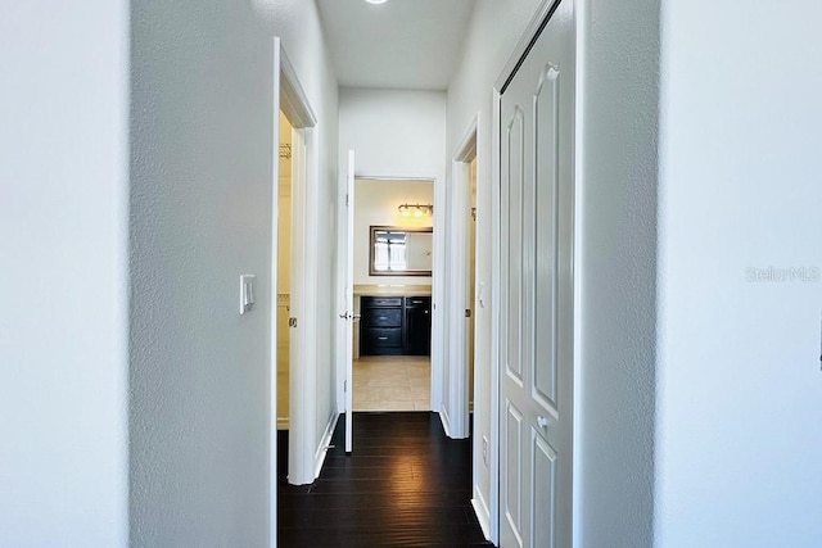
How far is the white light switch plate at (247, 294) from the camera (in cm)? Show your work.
Endpoints: (246, 274), (244, 313)
True size ≈ 11.8 cm
Size in pixels = √((246 - 244)² + (313 - 274)²) = 39 px
Focal length ≈ 430 px
Distance = focal length · true size / size in pixels = 430 · 11.8 / 39 = 130.1 cm
